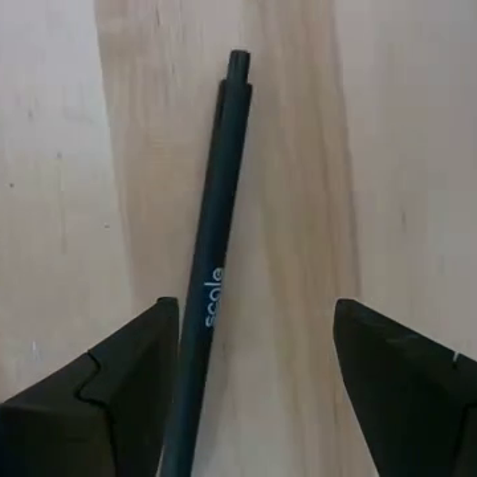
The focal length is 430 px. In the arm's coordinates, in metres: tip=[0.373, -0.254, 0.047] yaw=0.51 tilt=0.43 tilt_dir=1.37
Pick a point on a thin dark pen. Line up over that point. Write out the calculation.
Thin dark pen: pixel (213, 239)
Where the gripper would land: (223, 299)
Error right in the picture ~ -0.004 m
Error up in the picture ~ 0.019 m
Picture right, in the arm's axes = (cos(yaw), sin(yaw)) = (cos(0.51), sin(0.51)) = (0.873, 0.488)
Picture up, in the arm's axes = (-sin(yaw), cos(yaw)) = (-0.488, 0.873)
Move = error right * picture right + error up * picture up = -0.004 * (0.873, 0.488) + 0.019 * (-0.488, 0.873) = (-0.013, 0.015) m
Target = tip + move = (0.373, -0.254) + (-0.013, 0.015) = (0.360, -0.239) m
Distance to move = sqrt((-0.013)**2 + 0.015**2) = 0.01985 m
Lined up to begin with (within 0.02 m)? 0.01985 < 0.02, so yes
